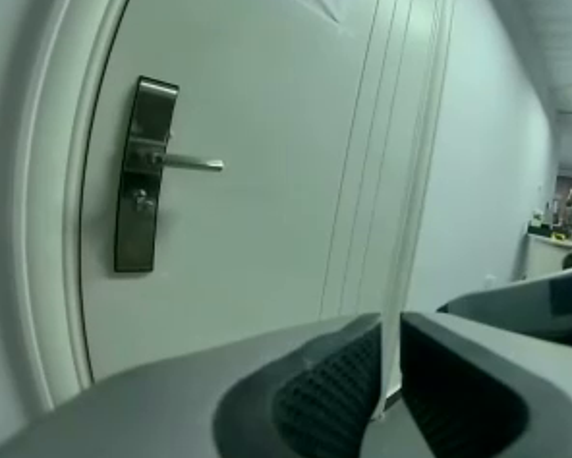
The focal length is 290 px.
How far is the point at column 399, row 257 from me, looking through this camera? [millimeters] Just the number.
1014
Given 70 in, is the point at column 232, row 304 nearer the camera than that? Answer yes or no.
yes
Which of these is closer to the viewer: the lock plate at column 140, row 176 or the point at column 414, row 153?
lock plate at column 140, row 176
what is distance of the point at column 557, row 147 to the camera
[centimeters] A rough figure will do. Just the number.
272
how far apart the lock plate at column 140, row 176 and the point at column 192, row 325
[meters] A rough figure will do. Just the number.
0.32
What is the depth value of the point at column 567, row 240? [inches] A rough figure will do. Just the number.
72
